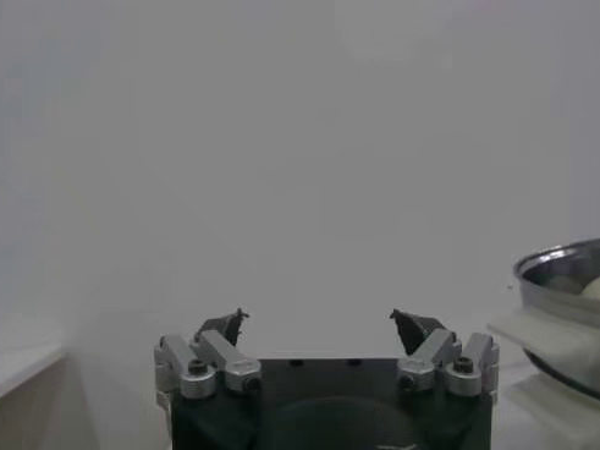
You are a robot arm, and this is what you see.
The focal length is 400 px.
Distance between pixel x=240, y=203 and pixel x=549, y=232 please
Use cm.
~49.1cm
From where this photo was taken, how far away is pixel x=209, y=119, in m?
~0.595m
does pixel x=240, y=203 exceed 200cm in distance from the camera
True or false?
False
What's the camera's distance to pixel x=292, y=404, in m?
~0.143m
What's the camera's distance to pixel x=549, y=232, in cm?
~63.8cm
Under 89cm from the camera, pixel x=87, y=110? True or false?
True
